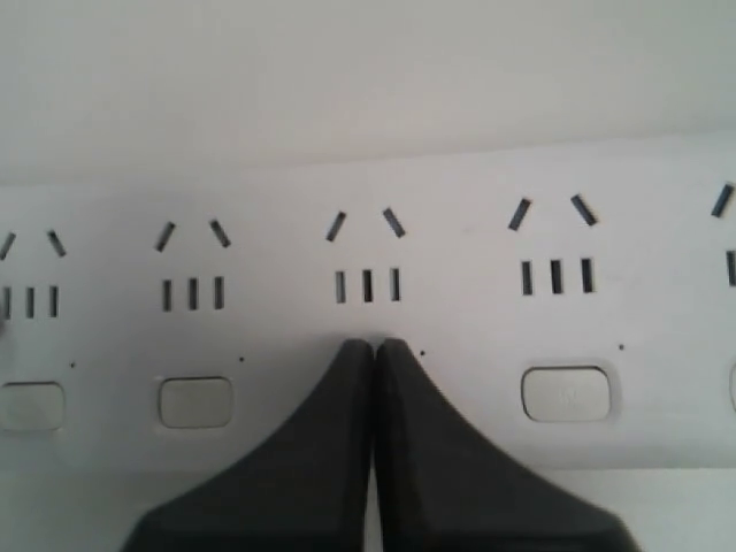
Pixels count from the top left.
Is the separation between the switches at column 197, row 403 and the tool tip below 9 cm? Answer in JSON.
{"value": true}
